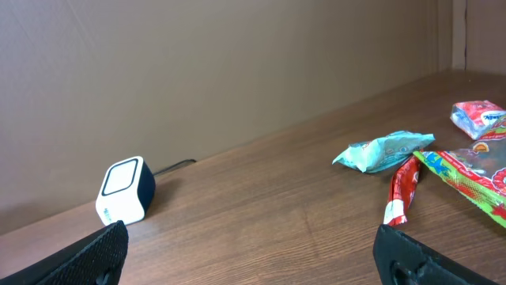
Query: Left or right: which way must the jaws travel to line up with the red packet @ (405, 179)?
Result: right
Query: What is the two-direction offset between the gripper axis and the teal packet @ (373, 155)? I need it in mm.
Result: right by 170 and down by 95
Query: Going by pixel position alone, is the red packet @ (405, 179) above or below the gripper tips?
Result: above
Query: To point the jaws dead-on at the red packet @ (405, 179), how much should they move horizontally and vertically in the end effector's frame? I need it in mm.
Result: right by 201 and down by 113
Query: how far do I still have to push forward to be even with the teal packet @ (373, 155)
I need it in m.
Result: 0.247
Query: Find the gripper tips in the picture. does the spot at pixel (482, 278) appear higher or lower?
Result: lower
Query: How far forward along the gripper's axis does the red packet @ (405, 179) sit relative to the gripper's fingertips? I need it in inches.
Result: 8.4
